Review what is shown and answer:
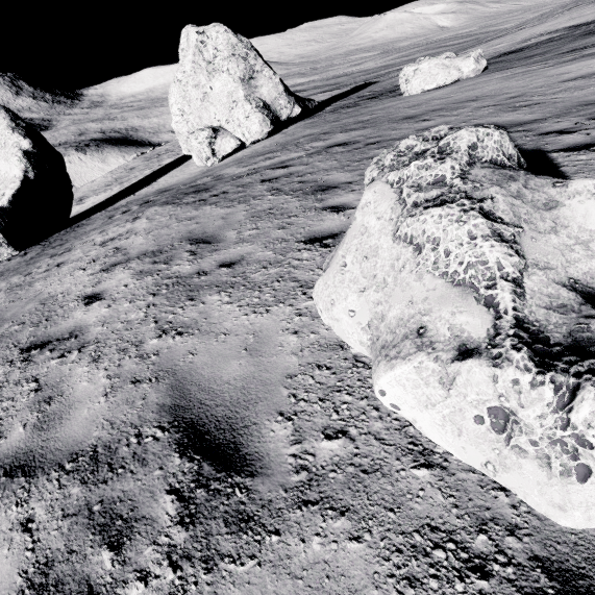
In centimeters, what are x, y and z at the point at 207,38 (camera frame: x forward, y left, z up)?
(1639, 434, 1252)

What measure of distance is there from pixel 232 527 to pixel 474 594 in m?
1.26

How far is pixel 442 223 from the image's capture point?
2133 mm

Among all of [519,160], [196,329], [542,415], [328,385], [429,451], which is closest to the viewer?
[542,415]

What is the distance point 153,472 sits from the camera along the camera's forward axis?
2356mm

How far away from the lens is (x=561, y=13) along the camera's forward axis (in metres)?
25.3

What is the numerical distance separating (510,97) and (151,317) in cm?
1044

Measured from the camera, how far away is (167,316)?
4.03 m

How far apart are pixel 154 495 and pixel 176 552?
0.43 m

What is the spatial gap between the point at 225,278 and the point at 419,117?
339 inches

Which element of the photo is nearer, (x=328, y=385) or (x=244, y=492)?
(x=244, y=492)

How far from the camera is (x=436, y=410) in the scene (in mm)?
1865

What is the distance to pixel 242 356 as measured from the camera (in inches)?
123

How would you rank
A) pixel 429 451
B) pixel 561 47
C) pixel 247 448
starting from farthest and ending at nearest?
pixel 561 47
pixel 247 448
pixel 429 451

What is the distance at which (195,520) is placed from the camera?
2019 millimetres

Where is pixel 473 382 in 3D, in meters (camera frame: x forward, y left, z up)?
(1.68, -0.89, -0.43)

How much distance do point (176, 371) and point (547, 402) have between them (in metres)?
2.85

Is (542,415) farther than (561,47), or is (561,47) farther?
(561,47)

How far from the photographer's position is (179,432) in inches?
102

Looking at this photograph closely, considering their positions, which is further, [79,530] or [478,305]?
[79,530]

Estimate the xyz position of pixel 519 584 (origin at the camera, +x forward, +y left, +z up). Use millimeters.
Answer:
(1460, -988, -1278)

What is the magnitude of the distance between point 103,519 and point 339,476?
5.19 feet

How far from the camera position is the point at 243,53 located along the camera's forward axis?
1677 cm
